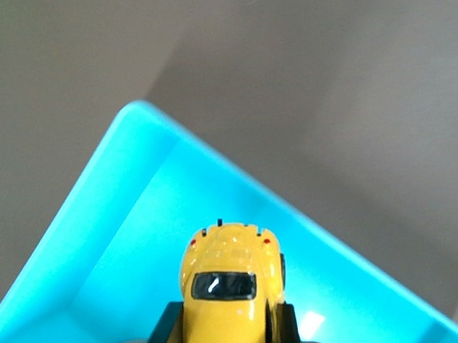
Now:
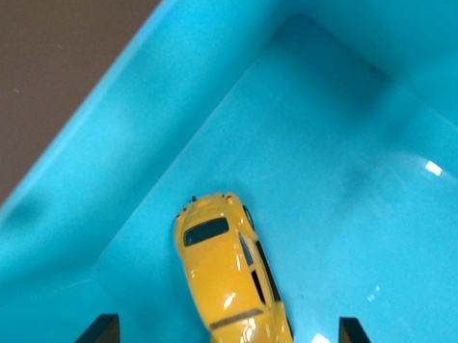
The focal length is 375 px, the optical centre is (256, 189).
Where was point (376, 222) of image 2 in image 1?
hidden
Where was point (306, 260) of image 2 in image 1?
hidden
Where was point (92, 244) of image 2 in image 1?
[65, 301]
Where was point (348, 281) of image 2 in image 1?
hidden
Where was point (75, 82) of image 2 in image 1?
[44, 189]
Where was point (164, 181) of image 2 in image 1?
[110, 253]
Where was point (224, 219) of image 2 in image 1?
moved
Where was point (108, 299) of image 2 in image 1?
[81, 332]
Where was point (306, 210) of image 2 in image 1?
hidden
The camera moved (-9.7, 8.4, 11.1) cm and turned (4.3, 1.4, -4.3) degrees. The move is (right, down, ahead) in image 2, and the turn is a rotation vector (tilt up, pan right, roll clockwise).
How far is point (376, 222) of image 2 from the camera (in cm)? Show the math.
Same point in image 1: hidden, so can't triangulate
Depth ~ 22.9 cm
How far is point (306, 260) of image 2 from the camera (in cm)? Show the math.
Same point in image 1: hidden, so can't triangulate
Depth ~ 23.3 cm
